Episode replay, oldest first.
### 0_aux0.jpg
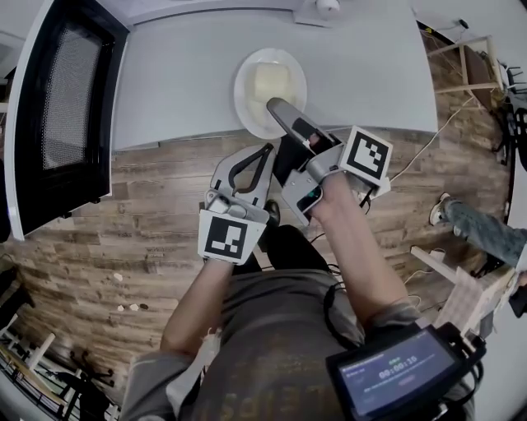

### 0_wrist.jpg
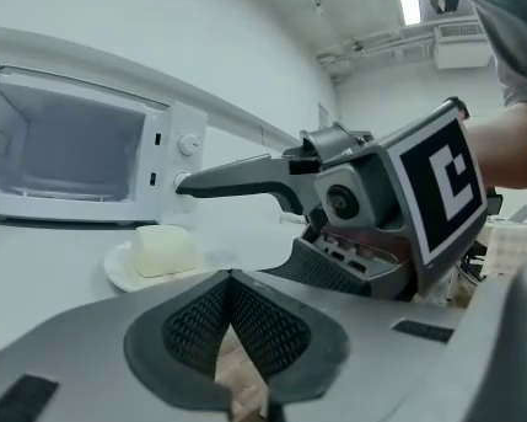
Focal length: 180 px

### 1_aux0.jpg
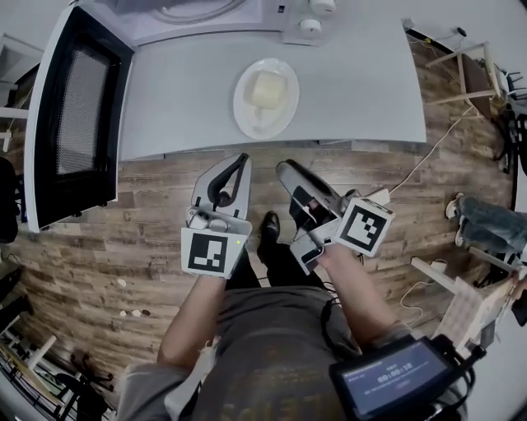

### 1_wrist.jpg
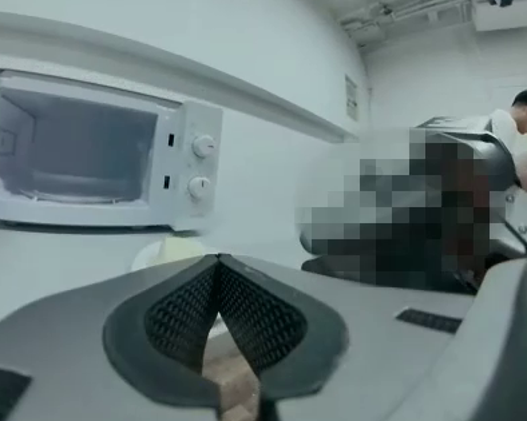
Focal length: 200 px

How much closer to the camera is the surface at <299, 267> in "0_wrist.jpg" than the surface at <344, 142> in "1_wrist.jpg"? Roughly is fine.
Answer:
236 cm
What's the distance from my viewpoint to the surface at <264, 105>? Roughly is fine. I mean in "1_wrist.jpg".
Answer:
142 cm
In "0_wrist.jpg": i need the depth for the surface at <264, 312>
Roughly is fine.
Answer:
8 cm
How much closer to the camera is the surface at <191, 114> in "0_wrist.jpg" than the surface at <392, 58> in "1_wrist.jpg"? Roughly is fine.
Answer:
204 cm
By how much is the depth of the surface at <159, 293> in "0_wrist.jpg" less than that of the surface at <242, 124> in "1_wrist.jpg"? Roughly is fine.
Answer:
124 cm
